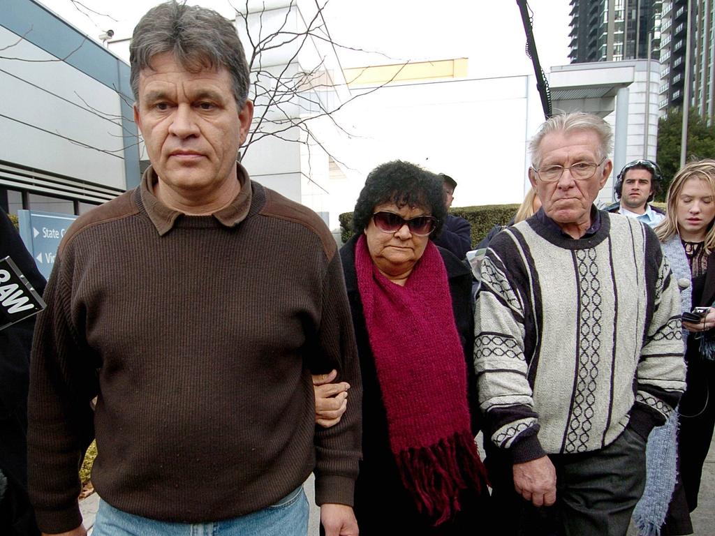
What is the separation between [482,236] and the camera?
1102cm

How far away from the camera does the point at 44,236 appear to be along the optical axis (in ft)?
10.9

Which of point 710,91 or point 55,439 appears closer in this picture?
point 55,439

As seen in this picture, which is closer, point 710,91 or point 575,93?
point 575,93

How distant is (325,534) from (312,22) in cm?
323

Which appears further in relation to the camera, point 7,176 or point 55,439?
point 7,176

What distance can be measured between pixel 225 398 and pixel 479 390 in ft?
3.21

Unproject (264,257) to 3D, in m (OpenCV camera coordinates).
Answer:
(-0.24, -0.03, 1.19)

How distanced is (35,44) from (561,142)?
7.80 m

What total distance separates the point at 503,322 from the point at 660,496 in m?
1.35

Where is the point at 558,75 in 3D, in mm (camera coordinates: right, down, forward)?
(4350, -4169, 10133)

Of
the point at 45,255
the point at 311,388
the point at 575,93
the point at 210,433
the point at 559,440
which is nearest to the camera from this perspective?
the point at 210,433

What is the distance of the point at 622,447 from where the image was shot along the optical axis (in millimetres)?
1634

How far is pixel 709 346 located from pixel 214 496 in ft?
7.93

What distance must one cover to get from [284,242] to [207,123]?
35 centimetres

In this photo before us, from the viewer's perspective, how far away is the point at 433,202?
1.89 metres

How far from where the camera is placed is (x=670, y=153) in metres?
28.9

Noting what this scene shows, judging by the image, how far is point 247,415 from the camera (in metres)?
1.13

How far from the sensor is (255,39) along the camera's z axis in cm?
647

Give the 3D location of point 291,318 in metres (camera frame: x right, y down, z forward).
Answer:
(-0.17, 0.13, 1.19)

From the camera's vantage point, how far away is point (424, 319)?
181cm

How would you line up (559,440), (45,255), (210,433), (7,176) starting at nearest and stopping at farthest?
1. (210,433)
2. (559,440)
3. (45,255)
4. (7,176)

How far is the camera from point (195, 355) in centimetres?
109
